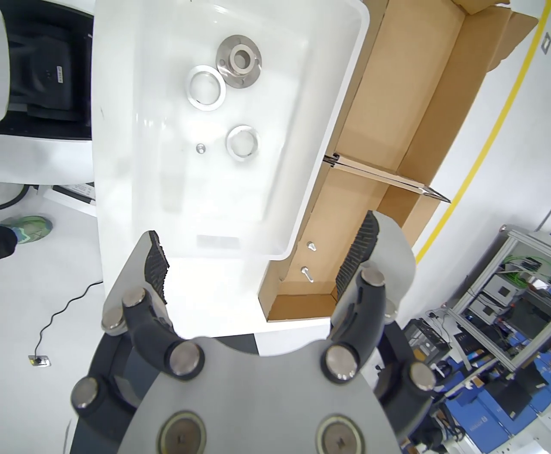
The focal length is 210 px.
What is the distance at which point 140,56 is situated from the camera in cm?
22.3

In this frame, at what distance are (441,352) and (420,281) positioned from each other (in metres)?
0.90

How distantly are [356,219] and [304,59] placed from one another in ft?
1.00

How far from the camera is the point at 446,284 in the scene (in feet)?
7.34

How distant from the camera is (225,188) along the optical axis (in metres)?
0.32

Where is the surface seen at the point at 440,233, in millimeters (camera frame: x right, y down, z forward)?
(1529, 129, 1751)

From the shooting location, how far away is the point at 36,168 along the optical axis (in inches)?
19.95

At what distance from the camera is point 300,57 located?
10.65 inches

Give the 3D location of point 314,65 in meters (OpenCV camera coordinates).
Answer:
(0.066, -0.212, 0.279)

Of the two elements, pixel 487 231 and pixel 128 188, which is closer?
pixel 128 188

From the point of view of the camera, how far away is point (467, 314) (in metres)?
2.33

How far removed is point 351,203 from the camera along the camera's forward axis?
1.354ft

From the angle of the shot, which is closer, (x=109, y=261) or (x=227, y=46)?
(x=227, y=46)

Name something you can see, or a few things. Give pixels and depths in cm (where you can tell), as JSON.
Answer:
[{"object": "clear tray", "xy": [340, 98]}, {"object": "flange", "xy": [240, 59], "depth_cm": 24.4}]

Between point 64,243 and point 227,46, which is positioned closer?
point 227,46

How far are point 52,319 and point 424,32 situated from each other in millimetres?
1922

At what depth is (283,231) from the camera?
1.068 feet

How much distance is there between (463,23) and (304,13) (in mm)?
299
